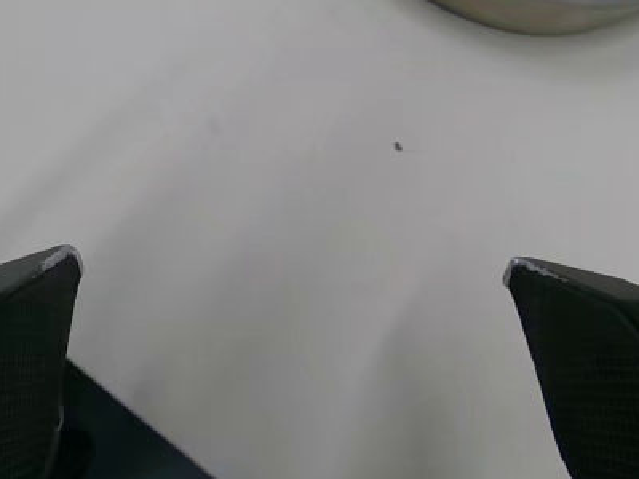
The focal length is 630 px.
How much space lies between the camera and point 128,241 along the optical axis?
0.134 meters

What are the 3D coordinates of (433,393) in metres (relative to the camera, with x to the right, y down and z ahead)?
(0.024, 0.033, 0.135)

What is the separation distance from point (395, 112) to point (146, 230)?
0.231 ft

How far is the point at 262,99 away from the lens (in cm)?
15.5

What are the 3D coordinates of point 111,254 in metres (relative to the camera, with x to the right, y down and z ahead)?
(-0.046, 0.003, 0.132)

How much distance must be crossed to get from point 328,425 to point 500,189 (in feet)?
0.239

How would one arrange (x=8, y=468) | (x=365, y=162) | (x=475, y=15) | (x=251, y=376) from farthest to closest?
(x=475, y=15), (x=365, y=162), (x=251, y=376), (x=8, y=468)

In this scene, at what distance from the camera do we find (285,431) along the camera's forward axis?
12.8cm

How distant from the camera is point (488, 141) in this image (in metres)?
0.165

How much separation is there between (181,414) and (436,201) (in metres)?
0.078

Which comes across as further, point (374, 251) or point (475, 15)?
point (475, 15)

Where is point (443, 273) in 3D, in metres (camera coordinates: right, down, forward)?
(0.028, 0.008, 0.146)

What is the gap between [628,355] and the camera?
0.076 meters

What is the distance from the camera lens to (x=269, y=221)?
14.4 cm

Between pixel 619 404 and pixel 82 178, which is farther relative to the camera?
pixel 82 178

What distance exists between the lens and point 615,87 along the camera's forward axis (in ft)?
0.588

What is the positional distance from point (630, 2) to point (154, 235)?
0.139m

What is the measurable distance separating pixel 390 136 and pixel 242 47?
45 mm

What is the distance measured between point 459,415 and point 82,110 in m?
0.109

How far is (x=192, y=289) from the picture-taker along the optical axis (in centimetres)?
13.4

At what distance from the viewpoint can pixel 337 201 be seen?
14.9 cm

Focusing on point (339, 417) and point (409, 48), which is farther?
point (409, 48)

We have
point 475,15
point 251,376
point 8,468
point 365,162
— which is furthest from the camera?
point 475,15
